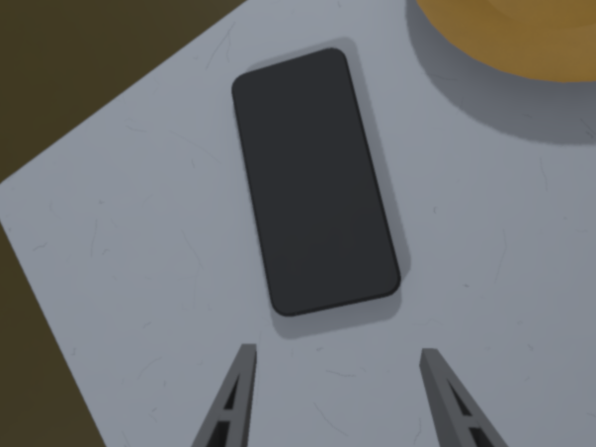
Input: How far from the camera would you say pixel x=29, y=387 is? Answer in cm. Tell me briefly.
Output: I'd say 28.1 centimetres.
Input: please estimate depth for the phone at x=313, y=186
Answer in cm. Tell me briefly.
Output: It's roughly 26.0 centimetres from the lens.
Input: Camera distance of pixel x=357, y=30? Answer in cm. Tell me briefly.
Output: 28.1 centimetres.
